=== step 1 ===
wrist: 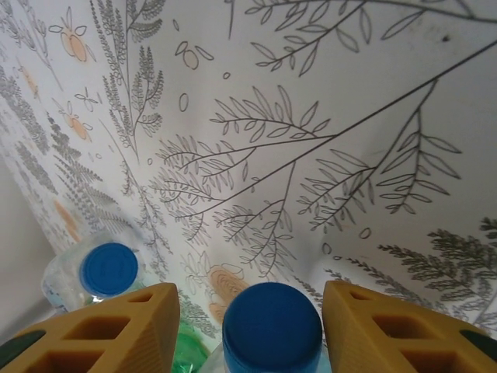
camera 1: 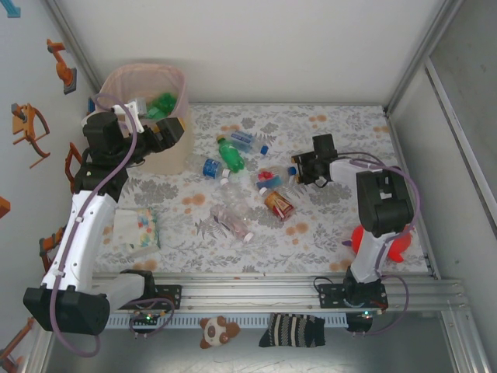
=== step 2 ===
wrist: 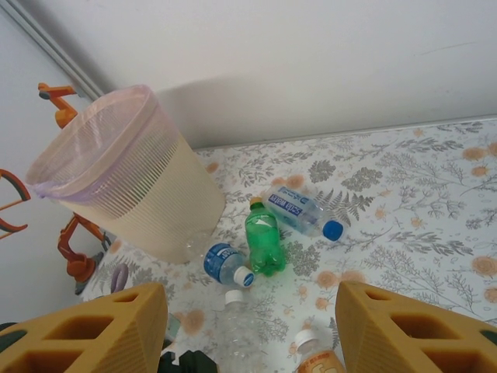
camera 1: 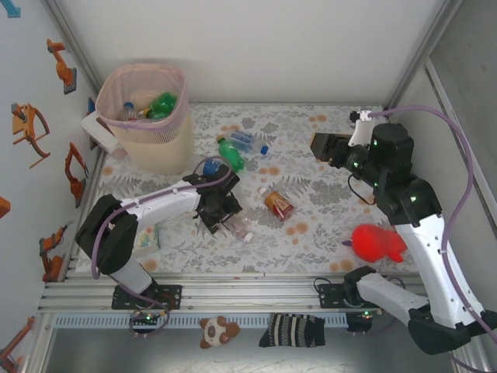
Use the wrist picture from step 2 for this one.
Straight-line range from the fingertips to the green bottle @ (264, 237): 45 cm.
